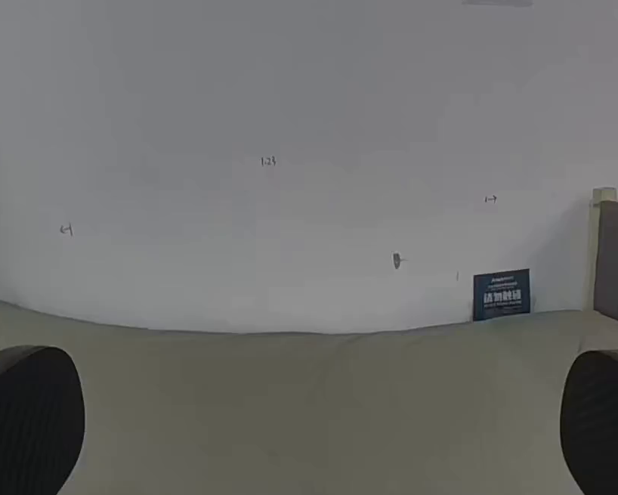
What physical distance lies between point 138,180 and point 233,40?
1.546 ft

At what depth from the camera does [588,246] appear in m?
1.11

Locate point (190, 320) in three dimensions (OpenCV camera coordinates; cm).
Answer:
(-33.9, 21.8, 121.6)

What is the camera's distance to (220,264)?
1178mm

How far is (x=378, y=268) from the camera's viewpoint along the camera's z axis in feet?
3.83

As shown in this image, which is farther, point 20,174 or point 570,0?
point 20,174

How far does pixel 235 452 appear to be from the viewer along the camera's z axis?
0.67 m

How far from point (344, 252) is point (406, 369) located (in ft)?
1.20

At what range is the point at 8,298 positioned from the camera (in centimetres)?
125.0

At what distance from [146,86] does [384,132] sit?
2.203 ft

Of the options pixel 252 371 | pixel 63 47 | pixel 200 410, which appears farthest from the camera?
pixel 63 47

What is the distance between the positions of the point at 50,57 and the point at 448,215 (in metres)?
1.26

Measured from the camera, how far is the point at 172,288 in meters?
1.20

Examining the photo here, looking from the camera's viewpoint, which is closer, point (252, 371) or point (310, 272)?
point (252, 371)

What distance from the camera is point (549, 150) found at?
3.554 feet

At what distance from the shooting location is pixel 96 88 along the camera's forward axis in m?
1.09

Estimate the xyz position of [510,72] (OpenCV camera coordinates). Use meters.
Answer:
(0.567, -0.468, 1.039)

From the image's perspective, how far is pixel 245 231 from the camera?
1.16 metres

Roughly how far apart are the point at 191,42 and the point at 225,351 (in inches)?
32.24

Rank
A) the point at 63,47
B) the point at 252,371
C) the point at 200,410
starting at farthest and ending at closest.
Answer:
the point at 63,47 → the point at 252,371 → the point at 200,410

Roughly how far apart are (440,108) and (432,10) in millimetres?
276

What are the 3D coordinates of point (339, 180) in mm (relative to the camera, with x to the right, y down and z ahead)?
(81, -174, 1120)

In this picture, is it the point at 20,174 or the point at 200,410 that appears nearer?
the point at 200,410
